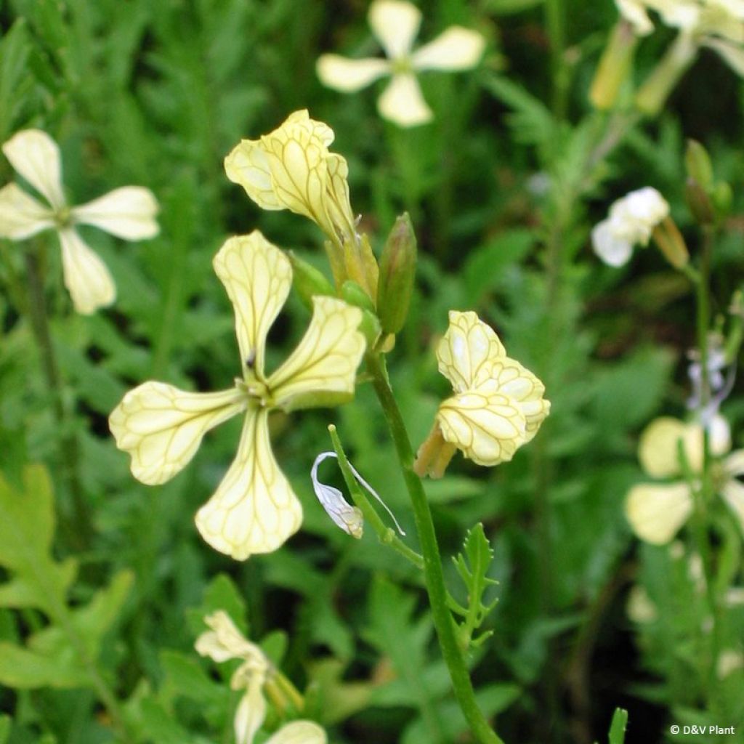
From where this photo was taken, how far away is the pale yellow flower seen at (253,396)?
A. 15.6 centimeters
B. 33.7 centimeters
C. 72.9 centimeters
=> A.
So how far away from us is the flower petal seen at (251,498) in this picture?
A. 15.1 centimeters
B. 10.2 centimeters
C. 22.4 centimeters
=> A.
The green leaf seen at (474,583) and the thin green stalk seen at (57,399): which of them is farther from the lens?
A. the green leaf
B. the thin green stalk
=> B.
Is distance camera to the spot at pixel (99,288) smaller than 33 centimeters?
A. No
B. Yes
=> B.
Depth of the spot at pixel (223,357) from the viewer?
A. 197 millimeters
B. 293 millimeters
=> B.
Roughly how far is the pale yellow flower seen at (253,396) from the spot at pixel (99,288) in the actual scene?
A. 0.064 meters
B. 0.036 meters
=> A.
